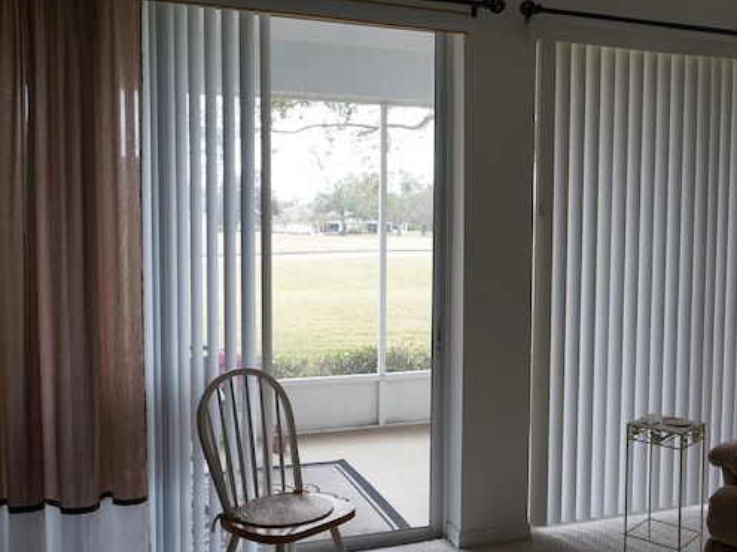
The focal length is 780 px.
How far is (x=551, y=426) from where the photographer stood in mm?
3483

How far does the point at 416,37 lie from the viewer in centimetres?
354

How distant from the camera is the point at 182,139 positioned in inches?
114

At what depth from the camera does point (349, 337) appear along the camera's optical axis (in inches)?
165

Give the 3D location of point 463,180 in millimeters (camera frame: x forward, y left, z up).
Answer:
(3242, -397, 397)

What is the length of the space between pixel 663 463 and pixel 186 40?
9.29 feet

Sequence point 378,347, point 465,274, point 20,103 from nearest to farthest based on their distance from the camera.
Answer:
point 20,103
point 465,274
point 378,347

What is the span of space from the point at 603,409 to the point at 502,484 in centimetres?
59

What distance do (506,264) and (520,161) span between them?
442 mm

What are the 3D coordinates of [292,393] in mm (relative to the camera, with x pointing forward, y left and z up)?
(4013, 384, -597)

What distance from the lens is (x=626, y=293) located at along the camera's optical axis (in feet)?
11.6

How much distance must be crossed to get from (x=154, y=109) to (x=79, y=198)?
1.42ft

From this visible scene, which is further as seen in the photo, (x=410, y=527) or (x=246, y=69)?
(x=410, y=527)

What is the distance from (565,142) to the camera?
11.1 ft

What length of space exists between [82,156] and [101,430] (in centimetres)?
94

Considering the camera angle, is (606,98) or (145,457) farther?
(606,98)

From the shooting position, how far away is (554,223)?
339 centimetres

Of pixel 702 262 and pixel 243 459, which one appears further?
pixel 702 262

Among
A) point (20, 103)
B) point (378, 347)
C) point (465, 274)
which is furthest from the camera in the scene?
point (378, 347)

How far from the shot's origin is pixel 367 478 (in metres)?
3.94

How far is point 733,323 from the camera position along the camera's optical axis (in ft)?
12.2

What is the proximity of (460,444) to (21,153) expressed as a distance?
79.8 inches

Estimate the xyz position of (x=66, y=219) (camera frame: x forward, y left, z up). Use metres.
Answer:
(2.69, 1.02, 0.19)
